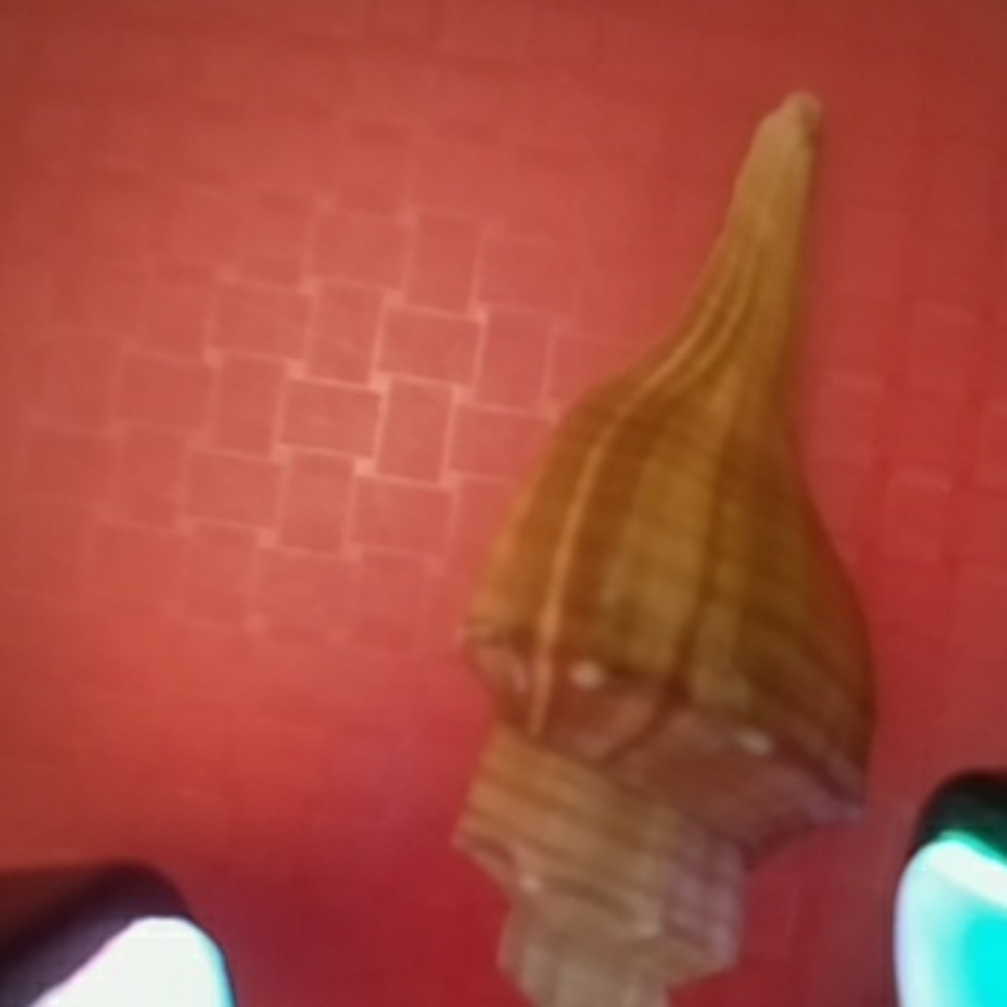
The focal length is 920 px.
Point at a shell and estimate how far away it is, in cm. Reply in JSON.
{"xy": [671, 638], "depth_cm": 5.8}
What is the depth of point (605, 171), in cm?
8.6
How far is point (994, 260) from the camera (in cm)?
8.7
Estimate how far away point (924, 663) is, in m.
0.088
